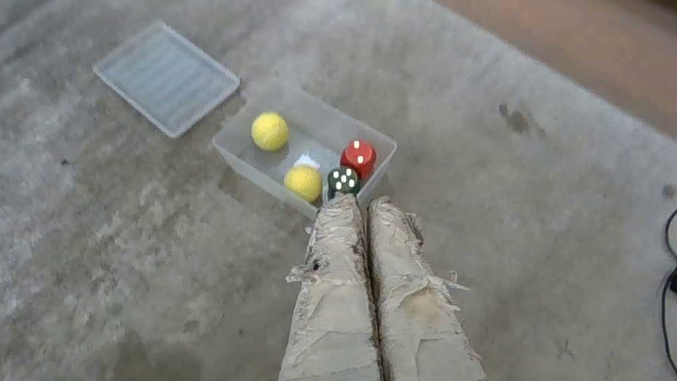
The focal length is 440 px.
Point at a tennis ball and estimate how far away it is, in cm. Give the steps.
Location: (270, 132)
Edge pixels: (269, 112), (269, 151)
Apparent size = 151 - 112 = 39 px
Actual size ≈ 7.0 cm
Distance from the camera = focal length * actual size / apparent size = 440 * 7.0 / 39 = 79.0 cm
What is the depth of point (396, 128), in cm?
83.9
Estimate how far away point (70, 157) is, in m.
0.840
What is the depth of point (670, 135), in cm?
81.6
